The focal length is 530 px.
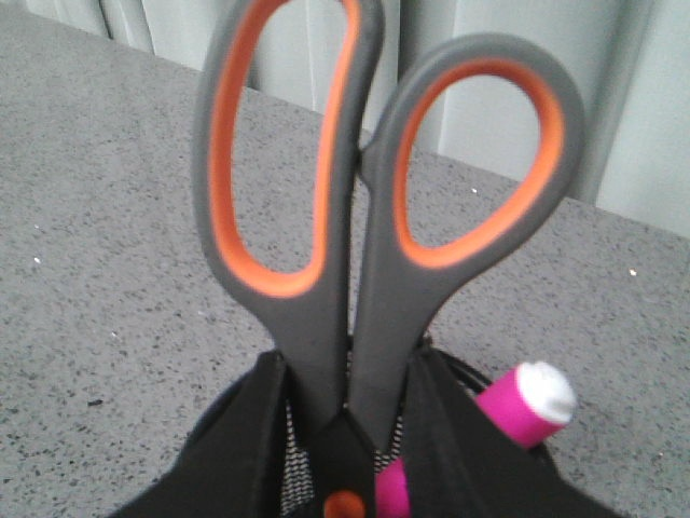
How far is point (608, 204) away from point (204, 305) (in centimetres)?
27.0

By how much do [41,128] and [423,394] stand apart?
426 mm

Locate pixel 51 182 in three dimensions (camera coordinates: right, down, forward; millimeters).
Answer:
(-202, -44, 362)

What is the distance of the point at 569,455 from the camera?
22.8 centimetres

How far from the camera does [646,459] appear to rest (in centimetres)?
22.7

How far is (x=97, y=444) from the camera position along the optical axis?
0.225 metres

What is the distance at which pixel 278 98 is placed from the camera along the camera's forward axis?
0.489 m

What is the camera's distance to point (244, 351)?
263 mm

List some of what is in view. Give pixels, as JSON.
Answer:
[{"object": "scissors", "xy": [356, 216]}]

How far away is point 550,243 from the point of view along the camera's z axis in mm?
331

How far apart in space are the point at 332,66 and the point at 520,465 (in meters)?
0.378

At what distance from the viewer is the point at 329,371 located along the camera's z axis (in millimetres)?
113

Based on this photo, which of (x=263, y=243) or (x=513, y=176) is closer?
(x=263, y=243)

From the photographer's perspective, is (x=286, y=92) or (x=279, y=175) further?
(x=286, y=92)

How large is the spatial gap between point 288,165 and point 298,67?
0.112m

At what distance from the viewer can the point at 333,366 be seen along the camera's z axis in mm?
113

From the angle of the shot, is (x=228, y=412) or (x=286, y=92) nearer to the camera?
(x=228, y=412)

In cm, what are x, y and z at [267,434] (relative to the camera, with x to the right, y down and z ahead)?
(-1.2, 2.8, 8.1)
